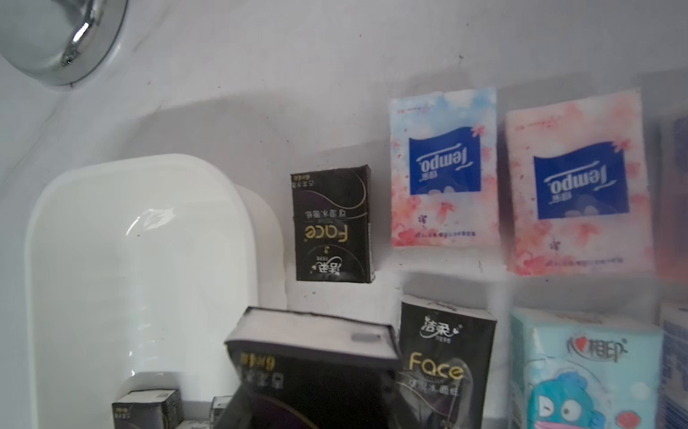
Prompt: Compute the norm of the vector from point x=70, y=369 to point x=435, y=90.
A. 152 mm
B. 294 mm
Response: B

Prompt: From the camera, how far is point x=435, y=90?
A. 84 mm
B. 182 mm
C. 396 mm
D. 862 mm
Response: B

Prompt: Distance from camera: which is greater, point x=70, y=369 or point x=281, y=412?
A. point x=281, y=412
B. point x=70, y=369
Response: B

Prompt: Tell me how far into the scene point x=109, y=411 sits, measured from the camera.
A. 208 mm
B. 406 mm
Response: A

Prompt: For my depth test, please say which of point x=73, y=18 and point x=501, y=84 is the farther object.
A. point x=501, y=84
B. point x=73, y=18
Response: B

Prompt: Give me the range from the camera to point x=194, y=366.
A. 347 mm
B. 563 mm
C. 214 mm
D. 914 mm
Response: C

